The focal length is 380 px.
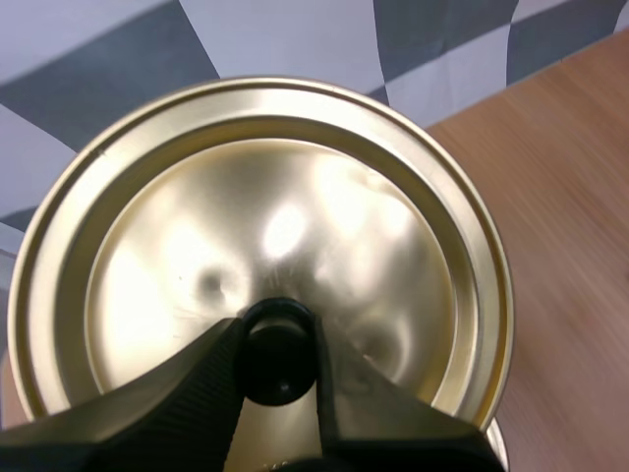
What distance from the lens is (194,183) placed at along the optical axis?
152mm

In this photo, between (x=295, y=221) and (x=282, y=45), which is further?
(x=282, y=45)

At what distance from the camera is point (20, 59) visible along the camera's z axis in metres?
0.282

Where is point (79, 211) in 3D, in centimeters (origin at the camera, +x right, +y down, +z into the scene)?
(-8.9, -0.9, 14.0)

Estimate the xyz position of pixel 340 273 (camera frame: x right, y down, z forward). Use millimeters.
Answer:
(8, 16, 155)

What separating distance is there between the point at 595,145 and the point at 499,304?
387mm

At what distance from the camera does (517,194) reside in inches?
16.56

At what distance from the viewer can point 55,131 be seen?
0.336 m

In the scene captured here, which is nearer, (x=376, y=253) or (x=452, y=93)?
(x=376, y=253)

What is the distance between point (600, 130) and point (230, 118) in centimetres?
46.0

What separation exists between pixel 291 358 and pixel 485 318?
82mm

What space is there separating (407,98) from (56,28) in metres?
0.337

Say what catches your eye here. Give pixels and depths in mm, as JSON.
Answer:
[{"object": "lid", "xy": [324, 215], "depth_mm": 156}]

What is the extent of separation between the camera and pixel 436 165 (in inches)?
6.01

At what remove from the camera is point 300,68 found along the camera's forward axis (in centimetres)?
36.9

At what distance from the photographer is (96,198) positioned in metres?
0.141

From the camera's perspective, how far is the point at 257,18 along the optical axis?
0.322 m

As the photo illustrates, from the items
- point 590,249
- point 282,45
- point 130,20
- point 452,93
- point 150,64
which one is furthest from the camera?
point 452,93
